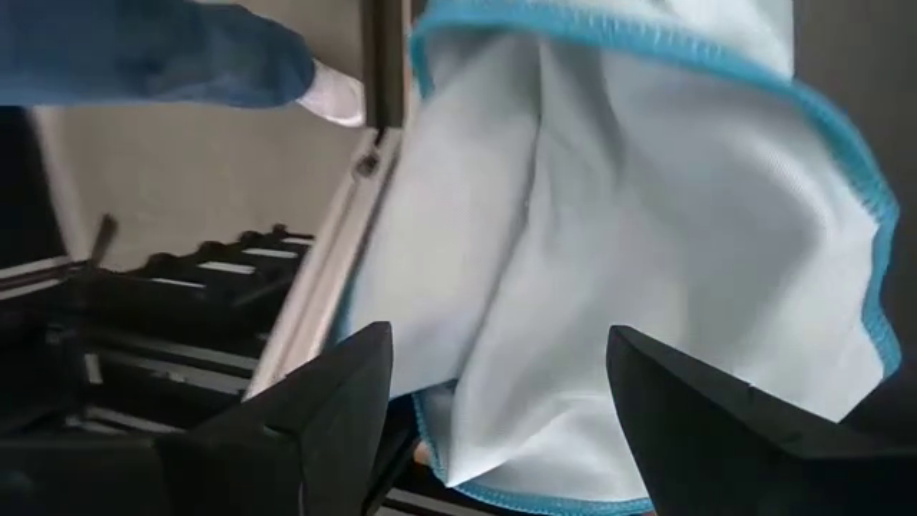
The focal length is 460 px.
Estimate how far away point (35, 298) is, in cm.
28.6
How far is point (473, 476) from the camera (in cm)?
15.6
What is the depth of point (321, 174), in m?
1.135
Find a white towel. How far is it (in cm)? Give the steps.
Location: (530, 244)
Edge pixels: (364, 257), (887, 257)
Span in the image = 887 - 364 = 523 px
Real span: about 14.0 cm
Depth = focal length * real span / span in the image = 460 * 14.0 / 523 = 12.3 cm
